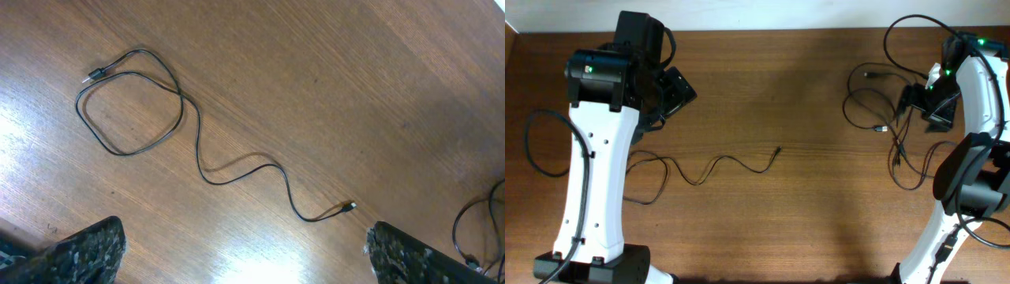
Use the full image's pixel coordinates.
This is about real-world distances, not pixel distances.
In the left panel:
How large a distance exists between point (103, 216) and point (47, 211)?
7.6 cm

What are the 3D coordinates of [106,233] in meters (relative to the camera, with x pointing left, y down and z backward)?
(0.048, 0.029, -0.082)

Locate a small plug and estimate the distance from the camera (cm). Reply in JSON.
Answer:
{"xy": [349, 207], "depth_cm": 42.9}

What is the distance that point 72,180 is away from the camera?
1.194ft

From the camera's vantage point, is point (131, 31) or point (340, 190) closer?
point (131, 31)

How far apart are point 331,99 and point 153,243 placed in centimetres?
35.6

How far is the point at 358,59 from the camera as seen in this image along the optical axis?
39.5 centimetres

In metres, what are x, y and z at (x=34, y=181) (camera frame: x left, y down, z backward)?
(0.309, 0.055, -0.357)

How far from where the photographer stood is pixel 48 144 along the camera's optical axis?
353mm

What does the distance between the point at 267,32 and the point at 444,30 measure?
28.9 centimetres

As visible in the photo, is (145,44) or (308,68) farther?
(308,68)

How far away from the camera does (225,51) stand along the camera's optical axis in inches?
14.45

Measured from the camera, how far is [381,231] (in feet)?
0.296

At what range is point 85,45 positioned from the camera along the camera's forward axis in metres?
0.341

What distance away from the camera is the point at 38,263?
60 mm

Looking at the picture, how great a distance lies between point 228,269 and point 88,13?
42.6 centimetres

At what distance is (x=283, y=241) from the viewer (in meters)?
0.422

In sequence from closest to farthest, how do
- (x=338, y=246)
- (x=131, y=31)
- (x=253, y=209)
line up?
1. (x=131, y=31)
2. (x=253, y=209)
3. (x=338, y=246)
